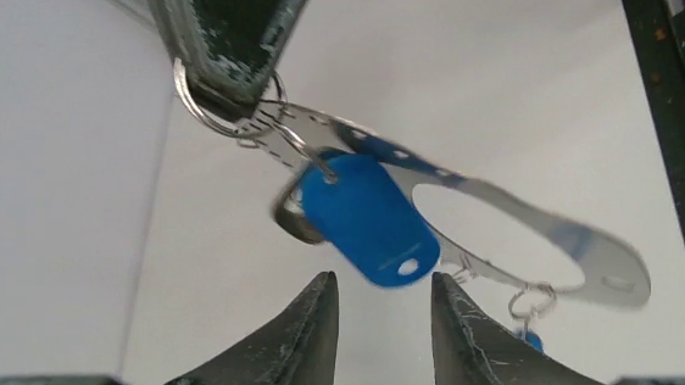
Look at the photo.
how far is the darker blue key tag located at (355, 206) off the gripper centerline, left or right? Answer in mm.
left 7
